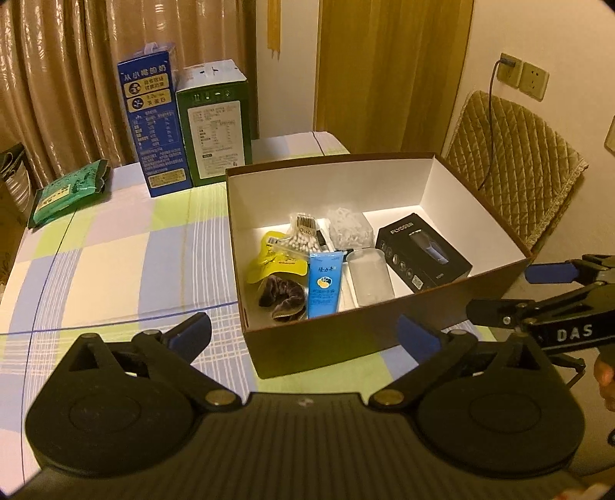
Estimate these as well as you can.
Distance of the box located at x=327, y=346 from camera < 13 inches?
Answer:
Yes.
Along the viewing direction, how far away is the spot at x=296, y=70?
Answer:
I'd say 28.8 inches.
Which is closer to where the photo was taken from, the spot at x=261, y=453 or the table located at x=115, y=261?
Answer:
Closer: the spot at x=261, y=453
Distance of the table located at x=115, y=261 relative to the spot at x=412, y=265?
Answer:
Best guess: 17.7 inches.
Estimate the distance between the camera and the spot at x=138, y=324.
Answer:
Its depth is about 12.8 inches.
